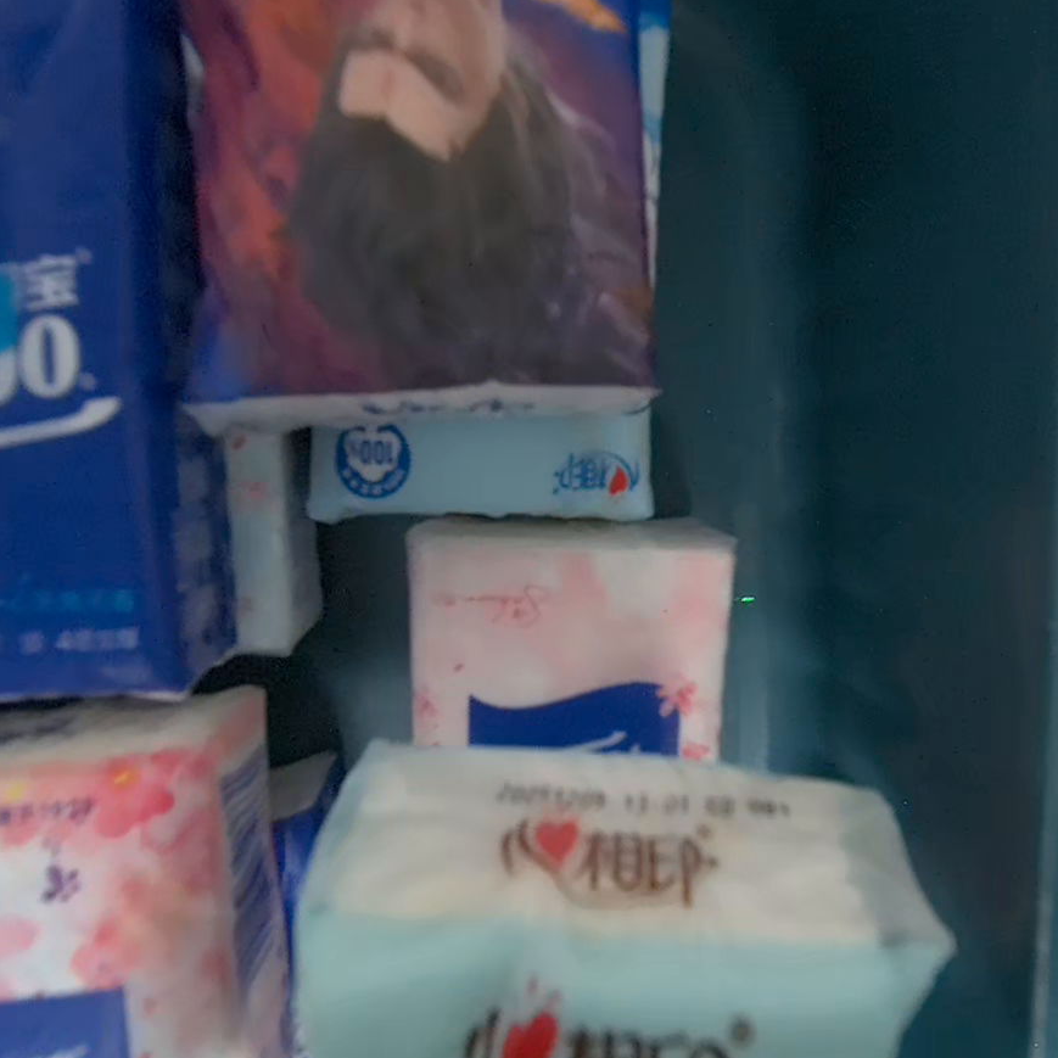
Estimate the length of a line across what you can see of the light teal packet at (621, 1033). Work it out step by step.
Actual size: about 4.3 cm
Edge pixels: (301, 1033), (903, 1033)
Apparent size = 903 - 301 = 602 px
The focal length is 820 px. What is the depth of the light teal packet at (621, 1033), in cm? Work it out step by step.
Distance from the camera = focal length * actual size / apparent size = 820 * 4.3 / 602 = 5.9 cm
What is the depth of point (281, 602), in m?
0.10
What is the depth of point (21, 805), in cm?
9.0
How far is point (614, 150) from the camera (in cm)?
8.7
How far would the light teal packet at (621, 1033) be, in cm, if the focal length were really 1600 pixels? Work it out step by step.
Distance from the camera = focal length * actual size / apparent size = 1600 * 4.3 / 602 = 11.4 cm
